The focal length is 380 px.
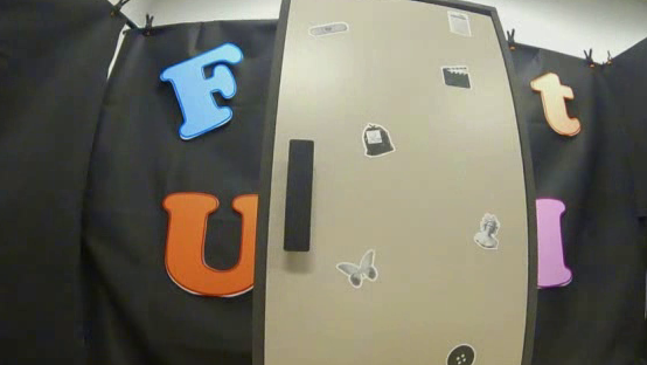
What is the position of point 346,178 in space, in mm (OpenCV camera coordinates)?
(29, -6, 476)

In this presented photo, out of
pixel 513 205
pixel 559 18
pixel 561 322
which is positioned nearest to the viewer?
pixel 513 205

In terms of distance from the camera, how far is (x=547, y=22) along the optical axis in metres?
1.382

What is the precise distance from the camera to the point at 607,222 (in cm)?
83.8

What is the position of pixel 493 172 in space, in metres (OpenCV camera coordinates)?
(0.238, -0.020, 0.487)

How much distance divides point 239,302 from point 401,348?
53.7cm

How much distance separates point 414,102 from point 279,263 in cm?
30.8

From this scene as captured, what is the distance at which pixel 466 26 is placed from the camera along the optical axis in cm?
54.5

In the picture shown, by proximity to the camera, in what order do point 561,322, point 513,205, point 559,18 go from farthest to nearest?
1. point 559,18
2. point 561,322
3. point 513,205

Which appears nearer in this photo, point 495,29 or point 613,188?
point 495,29

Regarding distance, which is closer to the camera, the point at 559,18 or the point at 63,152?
the point at 63,152

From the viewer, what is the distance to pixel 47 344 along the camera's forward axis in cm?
66.7

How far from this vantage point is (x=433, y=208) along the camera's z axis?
0.471m

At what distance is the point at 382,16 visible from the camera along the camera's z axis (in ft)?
1.768

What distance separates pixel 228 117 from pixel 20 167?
22.91 inches

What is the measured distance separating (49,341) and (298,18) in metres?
0.991

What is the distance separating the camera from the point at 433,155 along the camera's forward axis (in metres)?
0.489

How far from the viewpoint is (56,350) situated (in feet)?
2.254

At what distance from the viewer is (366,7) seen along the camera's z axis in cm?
54.1

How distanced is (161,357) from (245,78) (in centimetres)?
90.1

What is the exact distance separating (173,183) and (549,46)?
4.504 feet

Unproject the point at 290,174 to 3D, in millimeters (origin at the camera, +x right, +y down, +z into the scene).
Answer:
(-41, -11, 463)

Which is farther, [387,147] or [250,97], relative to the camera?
[250,97]
